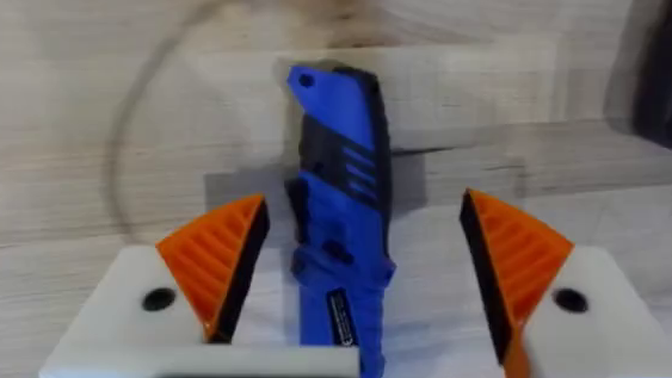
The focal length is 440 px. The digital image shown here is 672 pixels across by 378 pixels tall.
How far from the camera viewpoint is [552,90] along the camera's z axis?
0.252 metres

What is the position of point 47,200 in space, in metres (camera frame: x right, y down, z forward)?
(-0.150, 0.006, 0.232)

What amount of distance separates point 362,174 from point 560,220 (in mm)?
149

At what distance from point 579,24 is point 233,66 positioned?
0.195 metres

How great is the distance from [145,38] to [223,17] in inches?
1.56

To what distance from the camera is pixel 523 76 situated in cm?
24.8

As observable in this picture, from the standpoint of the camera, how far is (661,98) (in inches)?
9.22

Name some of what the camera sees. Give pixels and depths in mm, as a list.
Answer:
- utility knife [337,236]: 215 mm
- wooden counter [73,113]: 223 mm

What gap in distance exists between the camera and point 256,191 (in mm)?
245

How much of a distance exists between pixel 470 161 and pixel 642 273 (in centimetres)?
15.8

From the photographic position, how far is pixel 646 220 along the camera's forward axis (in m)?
0.284

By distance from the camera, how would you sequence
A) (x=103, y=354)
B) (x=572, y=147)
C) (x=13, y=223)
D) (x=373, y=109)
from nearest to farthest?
(x=103, y=354) < (x=373, y=109) < (x=13, y=223) < (x=572, y=147)

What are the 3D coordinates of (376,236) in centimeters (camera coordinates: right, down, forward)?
(2.0, 2.4, 21.9)

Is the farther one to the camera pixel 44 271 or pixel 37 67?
pixel 44 271

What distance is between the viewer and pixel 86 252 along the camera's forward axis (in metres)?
0.242

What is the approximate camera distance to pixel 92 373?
0.129 metres

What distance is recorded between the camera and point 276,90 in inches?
9.14

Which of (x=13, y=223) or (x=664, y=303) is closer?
(x=13, y=223)
